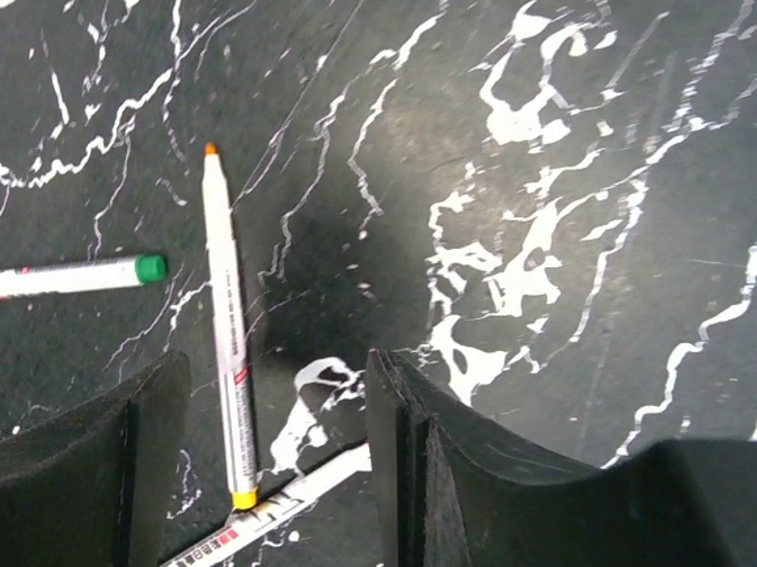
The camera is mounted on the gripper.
**Which way, right or left, should the green cap @ [149, 263] be shifted to be centred horizontally in the image?**
right

**In the image, should the green cap @ [149, 263] move up or down to reach the pen @ [235, 392]?**
down

**In the frame, are the gripper jaws left or right of the pen @ [235, 392]?**
right

**Would moving the gripper ahead by 4 cm carry its fingertips past the pen @ [235, 392]? Return a boolean.**
True

